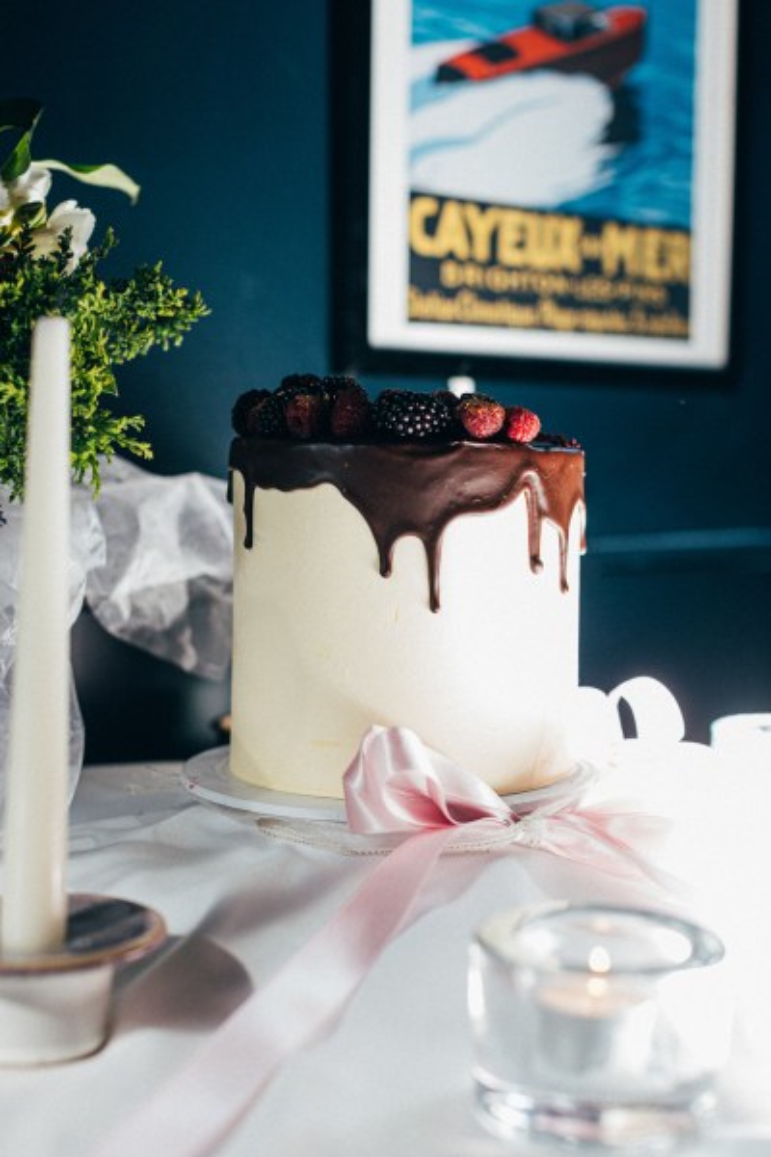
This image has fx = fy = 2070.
(1) Could you check if the glass votive holder seen at [596, 1024] is closer to the camera than 40 cm? Return a boolean.
Solution: false
(2) How far is the surface at [448, 959] away from the ribbon bow seen at [471, 805]? Report lengths in cm. Number only.
Solution: 11.0
(3) Tell me how far into the scene the ribbon bow seen at [471, 805] sits, measured from the camera. Report lengths in cm. Number only.
Solution: 94.0
(4) Camera distance of the surface at [515, 700]? Report lengths in cm. Number only.
Solution: 101.0
(5) 40 cm — is the cake plate seen at [328, 808] closer than that to the camera? Return a boolean.
Solution: false
